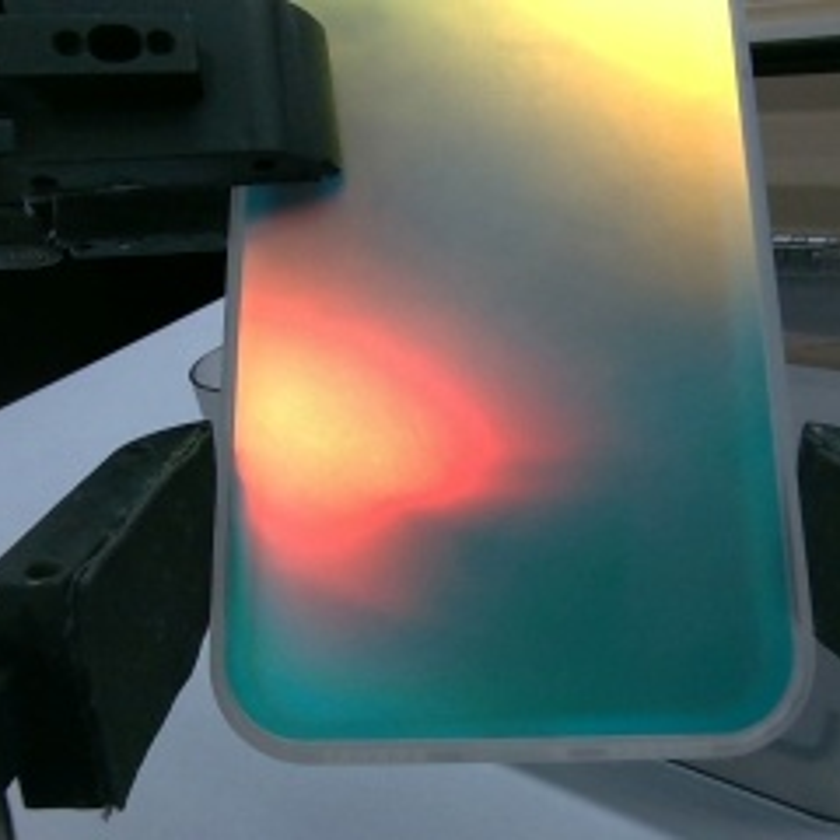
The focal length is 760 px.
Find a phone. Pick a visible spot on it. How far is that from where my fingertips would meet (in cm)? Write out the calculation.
Where the fingertips would meet: at (499, 463), depth ≈ 11.2 cm
Phone: at (509, 586), depth ≈ 8.9 cm
Ahead = object depth - fingertip depth = 8.9 - 11.2 = -2.3 cm
Right of the fingertips ≈ -0.1 cm
Down from the fingertips ≈ 1.3 cm
Total distance = sqrt(ahead^2 + right^2 + down^2) = sqrt((-2.3)^2 + (-0.1)^2 + 1.3^2) = 2.6 cm
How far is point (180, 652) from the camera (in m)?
0.082
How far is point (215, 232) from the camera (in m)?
0.120
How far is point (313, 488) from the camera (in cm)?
9.6
